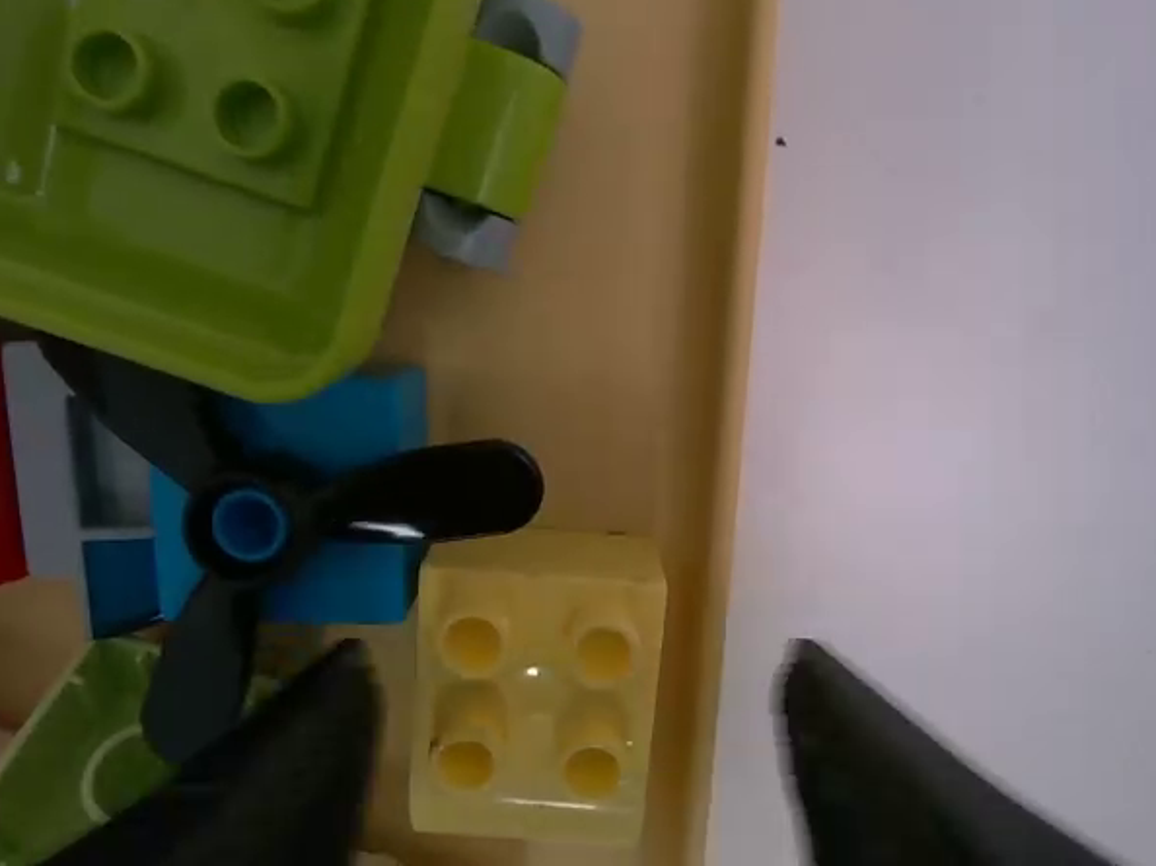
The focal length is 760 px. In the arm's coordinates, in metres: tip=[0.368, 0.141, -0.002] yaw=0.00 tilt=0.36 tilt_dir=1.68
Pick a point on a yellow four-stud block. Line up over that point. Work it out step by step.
Yellow four-stud block: at (540, 689)
Going straight down, the gripper lands at: (575, 674)
Gap right in the image ≈ -0.005 m
Gap up in the image ≈ -0.002 m
Image right, in the arm's axes = (cos(yaw), sin(yaw)) = (cos(0.00), sin(0.00)) = (1.000, 0.000)
Image up, in the arm's axes = (-sin(yaw), cos(yaw)) = (0.000, 1.000)
Move = gap right × image right + gap up × image up = -0.005 × (1.000, 0.000) + (-0.002) × (0.000, 1.000) = (-0.005, -0.002) m
New position = tip + move = (0.368, 0.141) + (-0.005, -0.002) = (0.363, 0.139) m
Length of the move = √((-0.005)² + (-0.002)²) = 0.005 m
Lined up already (within 0.02 m)? 0.005 < 0.02, so yes
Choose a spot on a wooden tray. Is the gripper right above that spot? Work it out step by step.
Wooden tray: at (750, 224)
Going straight down, the gripper lands at: (575, 674)
Gap right in the image ≈ 0.024 m
Gap up in the image ≈ 0.059 m
Image right, in the arm's axes = (cos(yaw), sin(yaw)) = (cos(0.00), sin(0.00)) = (1.000, 0.000)
Image up, in the arm's axes = (-sin(yaw), cos(yaw)) = (0.000, 1.000)
Move = gap right × image right + gap up × image up = 0.024 × (1.000, 0.000) + 0.059 × (0.000, 1.000) = (0.024, 0.059) m
New position = tip + move = (0.368, 0.141) + (0.024, 0.059) = (0.392, 0.200) m
Length of the move = √(0.024² + 0.059²) = 0.064 m
Lined up (within 0.02 m)? 0.064 ≥ 0.02, so no
